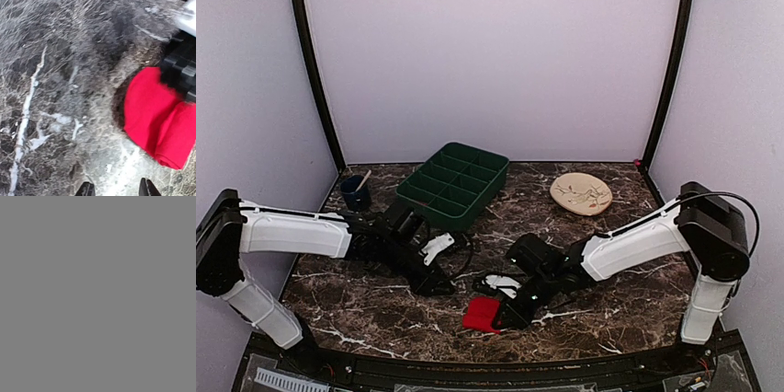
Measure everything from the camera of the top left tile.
What is the Euclidean distance from the gripper fingertips to the socks at pixel <153, 116>? Don't use digits.
Ninety millimetres.
